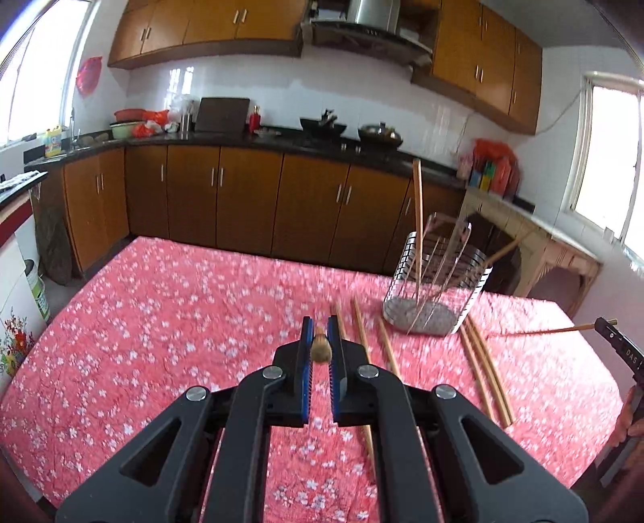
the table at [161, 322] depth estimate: 0.269m
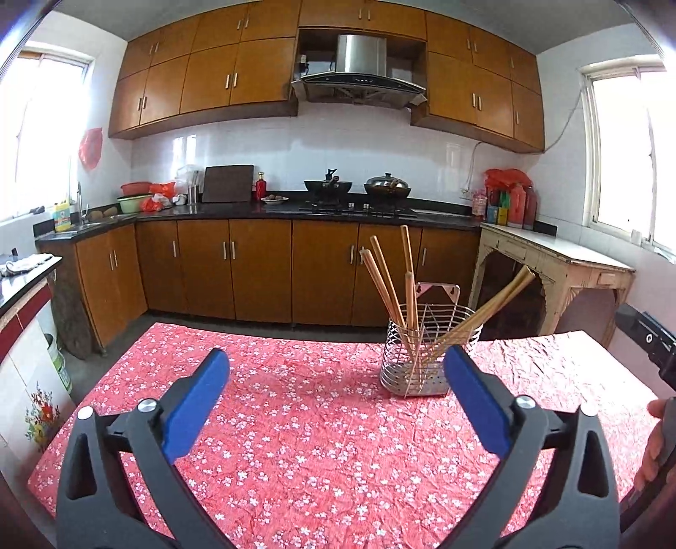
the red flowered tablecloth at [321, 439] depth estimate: 0.290m
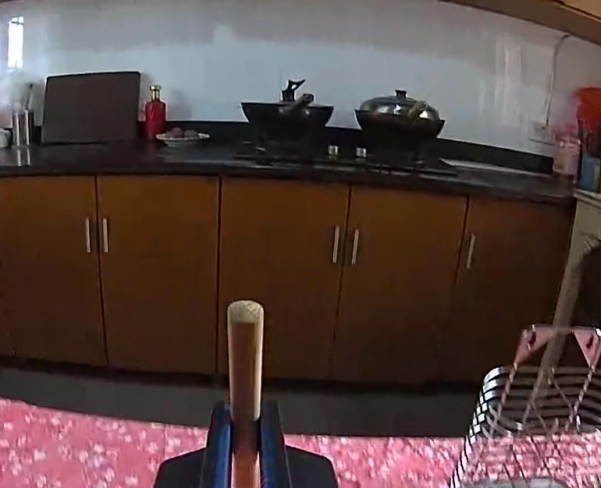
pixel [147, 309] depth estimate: 1.465m
